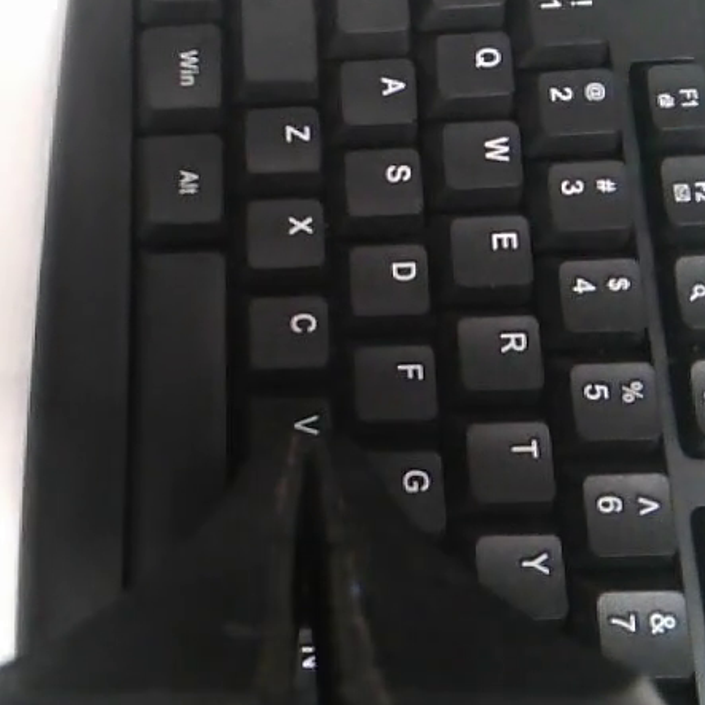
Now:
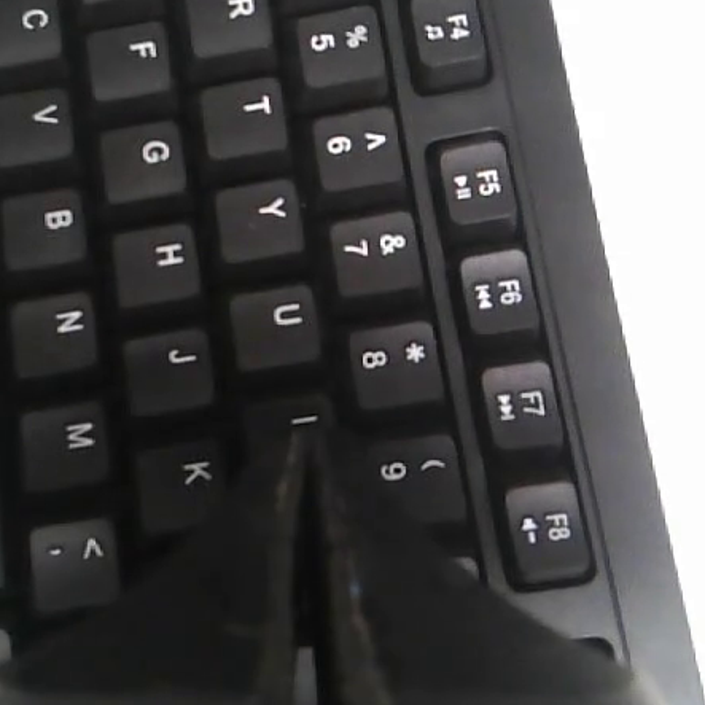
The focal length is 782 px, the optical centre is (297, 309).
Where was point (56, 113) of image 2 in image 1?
[315, 424]
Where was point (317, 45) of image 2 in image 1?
[589, 394]
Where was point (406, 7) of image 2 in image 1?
[681, 368]
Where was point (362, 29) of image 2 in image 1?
[635, 384]
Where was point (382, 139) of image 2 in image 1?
[653, 505]
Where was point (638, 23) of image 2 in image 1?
out of view
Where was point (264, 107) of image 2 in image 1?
[531, 451]
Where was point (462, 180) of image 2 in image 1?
out of view
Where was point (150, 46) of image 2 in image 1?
[416, 369]
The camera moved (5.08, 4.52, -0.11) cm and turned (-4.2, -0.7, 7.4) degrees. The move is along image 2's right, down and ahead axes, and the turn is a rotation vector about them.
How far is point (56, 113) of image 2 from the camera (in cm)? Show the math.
Same point in image 1: (315, 424)
Lens distortion: small
Corrected for the turn = (315, 424) rotated by (4.2, 0.7, -7.4) degrees = (335, 362)
Shift in x = 335 - 56 = 279 px
Pixels from centre = 335 - 297 = 38 px
Depth = (focal length * move right - pixels from centre * move ahead) / shift = (782 * 5.08 - 38 * (-0.11)) / 279 = (3972.56 - (-4.18)) / 279 = 3976.74 / 279 = 14.3 cm
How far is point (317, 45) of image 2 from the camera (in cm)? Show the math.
Same point in image 1: (589, 394)
Lens distortion: small
Corrected for the turn = (589, 394) rotated by (4.2, 0.7, -7.4) degrees = (604, 298)
Shift in x = 604 - 317 = 287 px
Pixels from centre = 604 - 297 = 307 px
Depth = (focal length * move right - pixels from centre * move ahead) / shift = (782 * 5.08 - 307 * (-0.11)) / 287 = (3972.56 - (-33.77)) / 287 = 4006.33 / 287 = 14.0 cm
